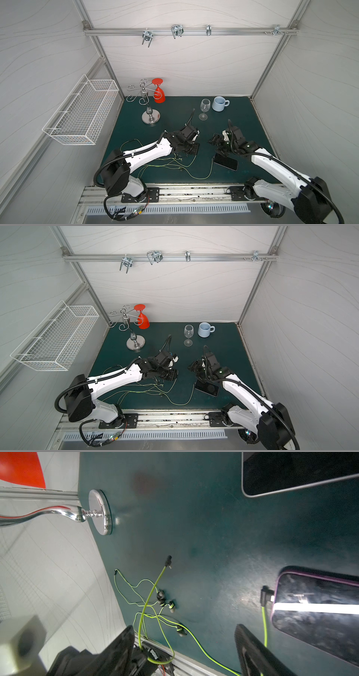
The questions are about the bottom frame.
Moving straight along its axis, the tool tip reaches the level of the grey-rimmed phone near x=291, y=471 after 75mm.
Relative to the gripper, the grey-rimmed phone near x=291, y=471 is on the right.
